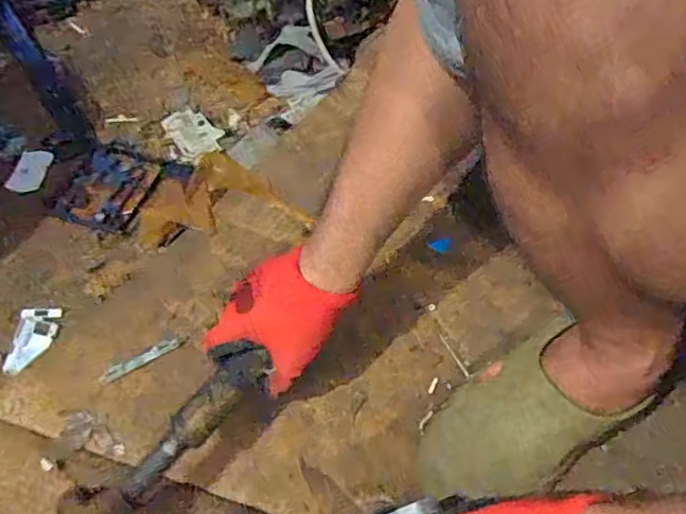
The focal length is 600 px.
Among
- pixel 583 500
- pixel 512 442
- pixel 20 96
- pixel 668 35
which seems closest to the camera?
pixel 668 35

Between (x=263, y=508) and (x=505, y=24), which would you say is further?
(x=263, y=508)

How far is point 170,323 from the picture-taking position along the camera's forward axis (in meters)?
0.599

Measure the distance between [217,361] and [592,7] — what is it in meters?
0.413

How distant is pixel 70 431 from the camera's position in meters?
0.544

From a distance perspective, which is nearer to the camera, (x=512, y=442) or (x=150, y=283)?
(x=512, y=442)

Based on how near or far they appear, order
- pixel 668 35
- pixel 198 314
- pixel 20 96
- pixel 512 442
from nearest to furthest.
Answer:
pixel 668 35 < pixel 512 442 < pixel 198 314 < pixel 20 96

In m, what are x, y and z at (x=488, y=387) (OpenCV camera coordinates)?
(0.127, 0.115, 0.512)

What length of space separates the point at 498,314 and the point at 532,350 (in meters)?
0.074

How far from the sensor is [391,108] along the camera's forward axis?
403 mm

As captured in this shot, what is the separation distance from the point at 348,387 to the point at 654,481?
280 millimetres

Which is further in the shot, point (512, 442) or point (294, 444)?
point (294, 444)

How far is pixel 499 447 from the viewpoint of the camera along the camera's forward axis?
0.481m

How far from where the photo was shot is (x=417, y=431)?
1.783 ft

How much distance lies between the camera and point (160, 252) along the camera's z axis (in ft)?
2.080

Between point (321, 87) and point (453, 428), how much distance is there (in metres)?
0.422

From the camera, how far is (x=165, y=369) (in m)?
0.577

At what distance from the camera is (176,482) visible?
52.2 cm

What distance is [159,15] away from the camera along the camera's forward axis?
77.6 cm

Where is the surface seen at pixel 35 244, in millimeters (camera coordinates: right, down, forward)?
(-330, -11, 663)

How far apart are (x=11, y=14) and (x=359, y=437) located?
0.670 meters

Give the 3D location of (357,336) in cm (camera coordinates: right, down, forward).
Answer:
(1.5, 7.9, 57.9)

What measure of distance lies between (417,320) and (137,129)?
40.2 centimetres
